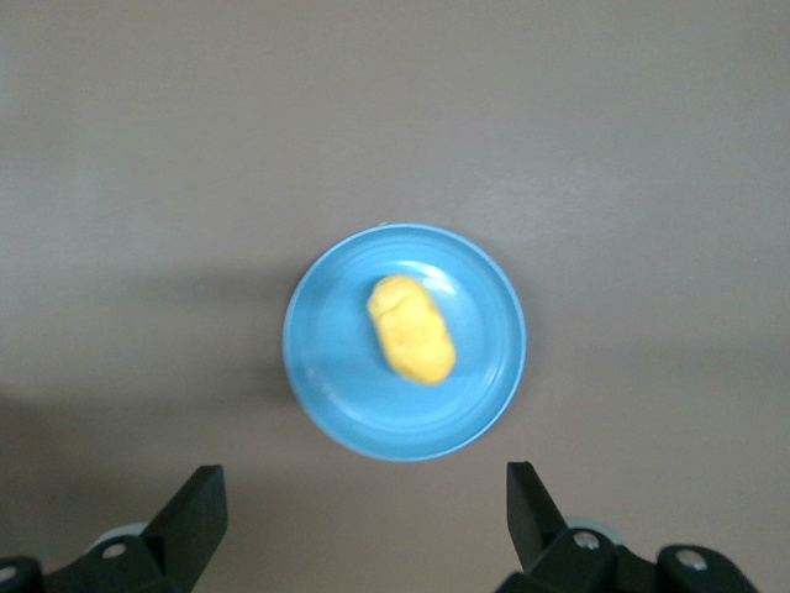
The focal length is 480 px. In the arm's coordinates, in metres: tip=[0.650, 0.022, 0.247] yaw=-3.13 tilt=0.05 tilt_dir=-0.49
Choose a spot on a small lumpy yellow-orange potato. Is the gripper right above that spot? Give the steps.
Small lumpy yellow-orange potato: pixel (415, 340)
Going straight down, the gripper lands at: (393, 353)
Error right in the picture ≈ 0.017 m
Error up in the picture ≈ 0.010 m
Picture right, in the arm's axes = (cos(yaw), sin(yaw)) = (cos(-3.13), sin(-3.13)) = (-1.000, -0.012)
Picture up, in the arm's axes = (-sin(yaw), cos(yaw)) = (0.012, -1.000)
Move = error right × picture right + error up × picture up = 0.017 × (-1.000, -0.012) + 0.010 × (0.012, -1.000) = (-0.017, -0.010) m
Goal = tip + move = (0.650, 0.022) + (-0.017, -0.010) = (0.633, 0.012) m
Length of the move = √((-0.017)² + (-0.010)²) = 0.01972 m
Lined up (within 0.02 m)? 0.01972 < 0.02, so yes
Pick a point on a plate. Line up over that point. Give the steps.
Plate: pixel (377, 413)
Going straight down, the gripper lands at: (393, 353)
Error right in the picture ≈ -0.017 m
Error up in the picture ≈ -0.061 m
Picture right, in the arm's axes = (cos(yaw), sin(yaw)) = (cos(-3.13), sin(-3.13)) = (-1.000, -0.012)
Picture up, in the arm's axes = (-sin(yaw), cos(yaw)) = (0.012, -1.000)
Move = error right × picture right + error up × picture up = -0.017 × (-1.000, -0.012) + (-0.061) × (0.012, -1.000) = (0.016, 0.061) m
Goal = tip + move = (0.650, 0.022) + (0.016, 0.061) = (0.666, 0.083) m
Length of the move = √(0.016² + 0.061²) = 0.063 m
Lined up already (within 0.02 m)? 0.063 ≥ 0.02, so no
